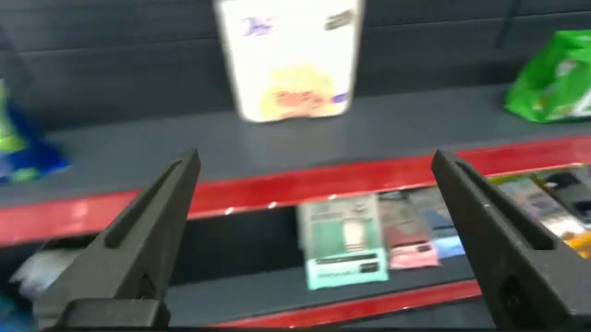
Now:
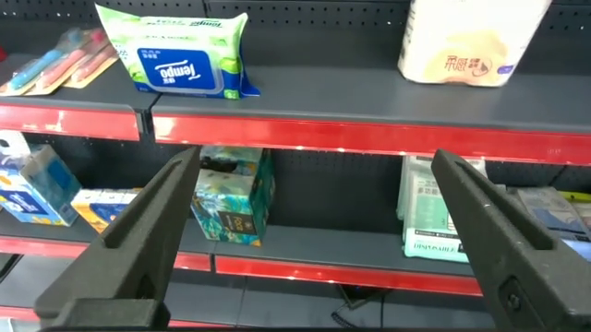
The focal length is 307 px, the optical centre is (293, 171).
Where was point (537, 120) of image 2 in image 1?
[368, 149]
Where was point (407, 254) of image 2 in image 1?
[312, 286]
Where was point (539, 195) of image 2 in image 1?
[431, 197]
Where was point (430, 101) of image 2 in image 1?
[266, 143]
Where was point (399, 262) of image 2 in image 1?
[306, 297]
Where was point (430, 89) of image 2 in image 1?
[273, 128]
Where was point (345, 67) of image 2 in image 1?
[185, 114]
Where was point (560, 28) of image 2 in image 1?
[402, 45]
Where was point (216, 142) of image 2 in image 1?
[17, 233]
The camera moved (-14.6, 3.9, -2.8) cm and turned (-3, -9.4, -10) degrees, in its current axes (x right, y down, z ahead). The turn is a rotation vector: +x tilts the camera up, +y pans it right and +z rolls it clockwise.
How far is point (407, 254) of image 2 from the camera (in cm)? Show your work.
Same point in image 1: (312, 286)
Lens distortion: small
Without the rotation = (312, 286) rotated by (3, 9.4, 10) degrees = (343, 276)
Disparity in x = 343 - 407 = -64 px
Pixels from centre = 343 - 293 = 50 px
Depth = (focal length × move right - pixels from centre × move ahead) / disparity = (307 × (-14.6) - 50 × (-2.8)) / (-64) = (-4482.2 - (-140)) / (-64) = -4342.2 / (-64) = 67.8 cm
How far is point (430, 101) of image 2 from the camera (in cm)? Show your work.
Same point in image 1: (266, 143)
Lens distortion: small
Without the rotation = (266, 143) rotated by (3, 9.4, 10) degrees = (323, 127)
Disparity in x = 323 - 430 = -107 px
Pixels from centre = 323 - 293 = 30 px
Depth = (focal length × move right - pixels from centre × move ahead) / disparity = (307 × (-14.6) - 30 × (-2.8)) / (-107) = (-4482.2 - (-84)) / (-107) = -4398.2 / (-107) = 41.1 cm
